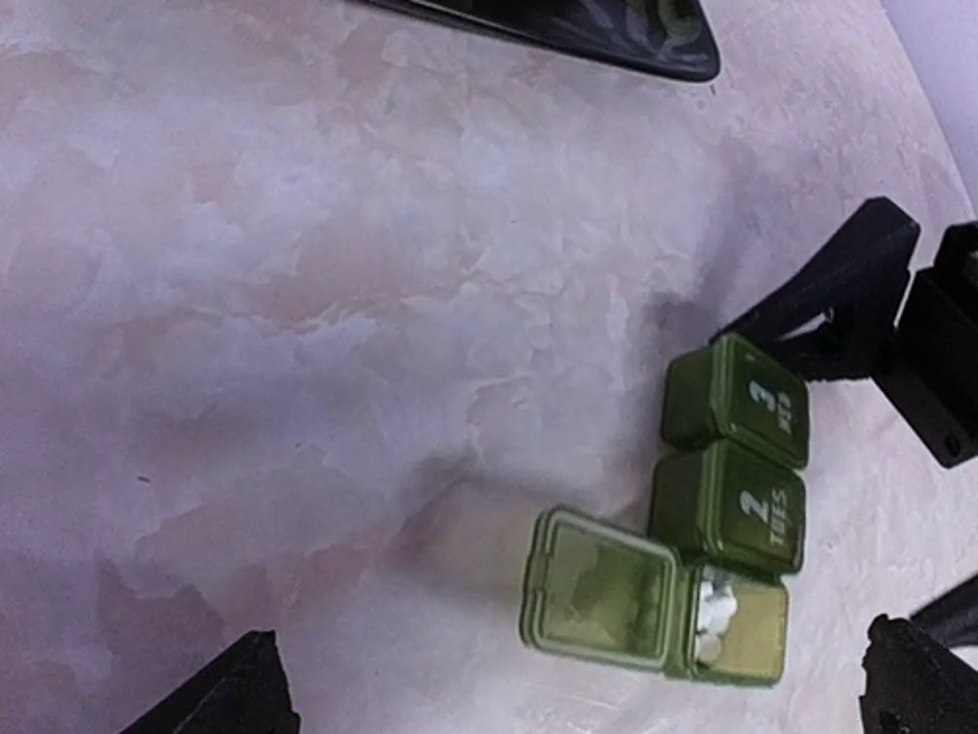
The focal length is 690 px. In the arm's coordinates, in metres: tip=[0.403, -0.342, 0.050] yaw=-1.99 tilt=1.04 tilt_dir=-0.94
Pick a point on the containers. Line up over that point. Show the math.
Containers: pixel (729, 504)
Where the gripper would land: (440, 654)
Offset right in the picture ≈ 0.062 m
Offset up in the picture ≈ 0.032 m
Picture right, in the arm's axes = (cos(yaw), sin(yaw)) = (cos(-1.99), sin(-1.99)) = (-0.407, -0.913)
Picture up, in the arm's axes = (-sin(yaw), cos(yaw)) = (0.913, -0.407)
Move = offset right × picture right + offset up × picture up = 0.062 × (-0.407, -0.913) + 0.032 × (0.913, -0.407) = (0.004, -0.070) m
Target = tip + move = (0.403, -0.342) + (0.004, -0.070) = (0.407, -0.412) m
Length of the move = √(0.004² + (-0.070)²) = 0.070 m
Lined up before the move (within 0.02 m)? 0.070 ≥ 0.02, so no
